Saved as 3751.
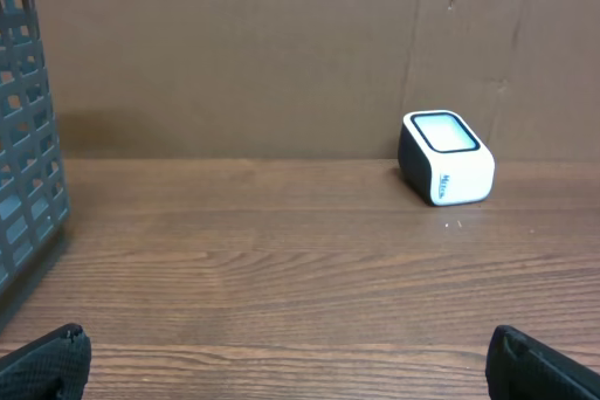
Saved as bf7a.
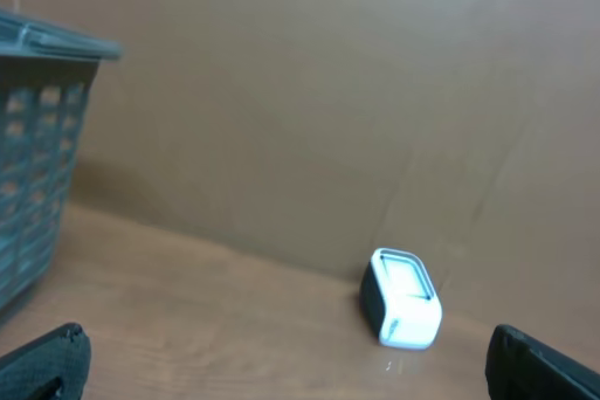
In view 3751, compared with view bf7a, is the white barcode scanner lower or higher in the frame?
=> higher
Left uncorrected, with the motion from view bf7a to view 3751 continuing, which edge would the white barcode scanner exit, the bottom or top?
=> top
